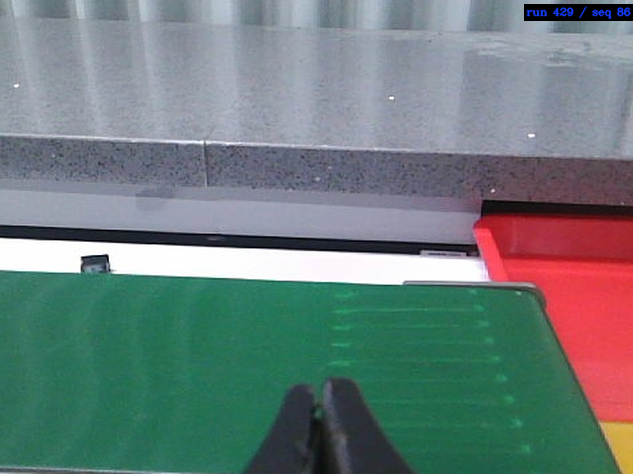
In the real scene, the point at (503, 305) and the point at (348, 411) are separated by twenty-eight centimetres, point to point.
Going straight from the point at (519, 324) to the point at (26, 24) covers ninety-one centimetres.
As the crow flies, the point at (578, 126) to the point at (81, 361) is forty-five centimetres.
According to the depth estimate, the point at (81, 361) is thirty-one centimetres from the camera.
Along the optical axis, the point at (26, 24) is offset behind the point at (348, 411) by eighty-nine centimetres.
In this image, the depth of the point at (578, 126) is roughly fifty-seven centimetres.
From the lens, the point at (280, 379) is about thirty centimetres away.
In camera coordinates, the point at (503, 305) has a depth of thirty-six centimetres.
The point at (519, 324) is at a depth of thirty-four centimetres.
